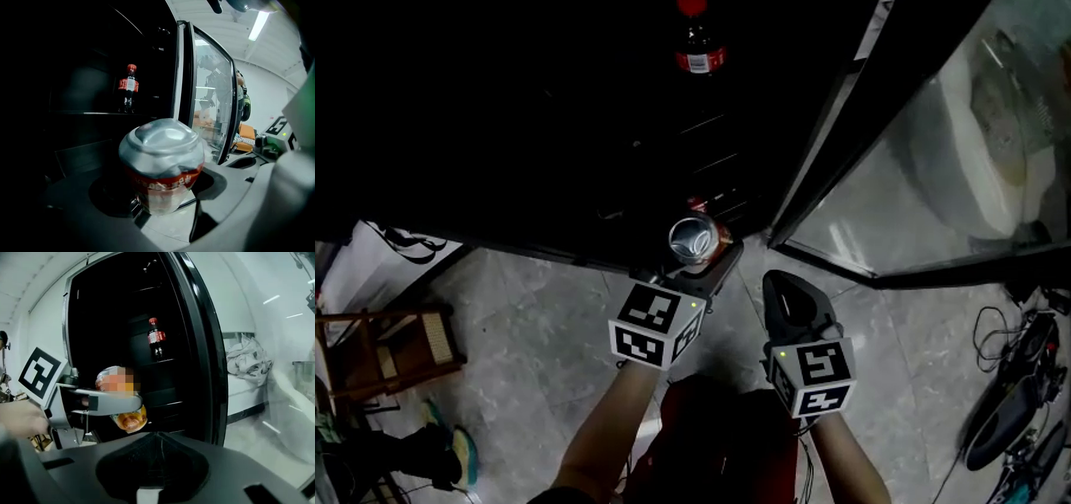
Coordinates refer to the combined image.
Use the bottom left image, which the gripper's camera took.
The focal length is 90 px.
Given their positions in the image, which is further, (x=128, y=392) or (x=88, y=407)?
(x=128, y=392)

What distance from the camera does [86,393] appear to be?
0.101 meters

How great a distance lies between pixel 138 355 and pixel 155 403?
0.280 m

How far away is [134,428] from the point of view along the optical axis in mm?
148

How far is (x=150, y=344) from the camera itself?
0.305 meters

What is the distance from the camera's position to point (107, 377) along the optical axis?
0.139 metres

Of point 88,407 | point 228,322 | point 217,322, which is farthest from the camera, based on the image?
point 228,322

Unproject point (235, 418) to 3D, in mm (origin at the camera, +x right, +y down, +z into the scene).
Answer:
(682, 335, 617)

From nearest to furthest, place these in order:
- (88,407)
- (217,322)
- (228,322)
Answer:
(88,407) < (217,322) < (228,322)

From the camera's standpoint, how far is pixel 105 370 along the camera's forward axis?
14.6cm

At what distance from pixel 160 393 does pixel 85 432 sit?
1.374 feet

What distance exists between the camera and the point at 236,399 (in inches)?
23.31

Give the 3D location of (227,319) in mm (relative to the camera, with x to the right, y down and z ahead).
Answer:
(607, -542, 653)

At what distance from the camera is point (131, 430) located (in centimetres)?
14.8

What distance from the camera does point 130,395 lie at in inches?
5.05

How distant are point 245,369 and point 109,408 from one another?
33.59 inches

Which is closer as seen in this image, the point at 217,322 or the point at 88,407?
the point at 88,407

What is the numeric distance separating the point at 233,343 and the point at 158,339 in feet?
2.610

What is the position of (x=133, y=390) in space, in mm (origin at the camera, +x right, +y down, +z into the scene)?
(-42, 21, 156)

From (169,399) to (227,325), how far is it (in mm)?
823

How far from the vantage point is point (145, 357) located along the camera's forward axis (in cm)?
49.5

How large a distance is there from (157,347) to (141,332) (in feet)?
0.801
